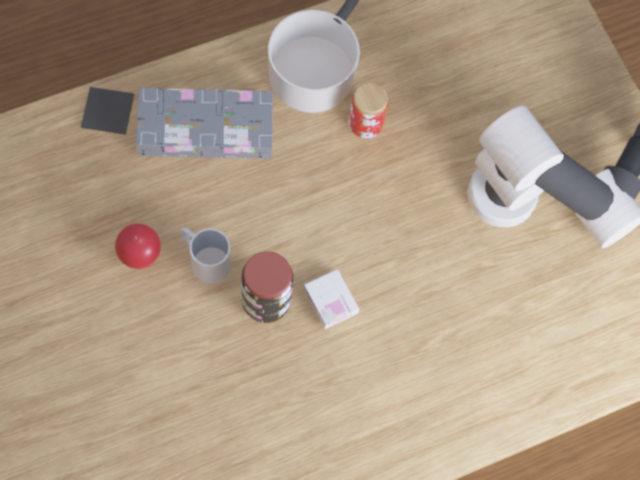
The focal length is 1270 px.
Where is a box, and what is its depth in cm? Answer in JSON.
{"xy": [204, 123], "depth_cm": 234.1}
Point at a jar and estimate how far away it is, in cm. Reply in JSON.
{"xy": [266, 287], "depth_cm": 213.4}
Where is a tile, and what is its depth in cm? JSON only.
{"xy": [107, 110], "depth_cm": 239.0}
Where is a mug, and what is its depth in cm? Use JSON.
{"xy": [208, 254], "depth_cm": 230.3}
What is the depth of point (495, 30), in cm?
250.2
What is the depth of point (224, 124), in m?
2.342
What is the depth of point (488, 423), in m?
2.228
